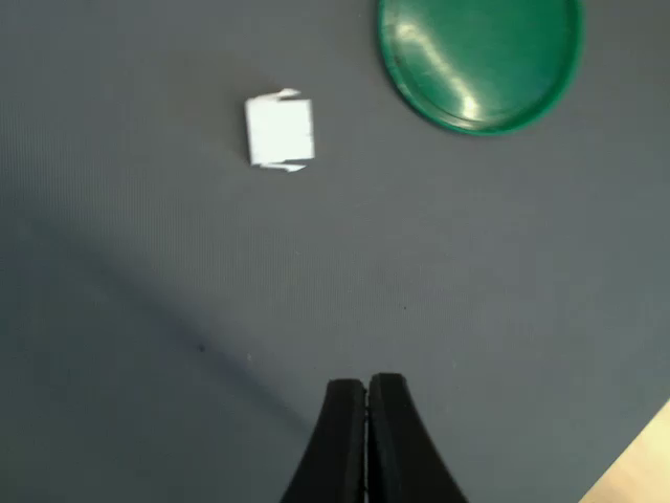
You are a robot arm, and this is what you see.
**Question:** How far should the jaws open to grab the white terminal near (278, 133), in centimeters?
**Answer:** 2.5 cm

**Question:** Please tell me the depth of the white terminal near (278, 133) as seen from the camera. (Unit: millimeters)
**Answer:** 244 mm

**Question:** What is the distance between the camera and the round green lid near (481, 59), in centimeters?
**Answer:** 26.7 cm

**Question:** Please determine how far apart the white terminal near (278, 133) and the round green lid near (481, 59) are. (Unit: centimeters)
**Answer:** 9.3 cm

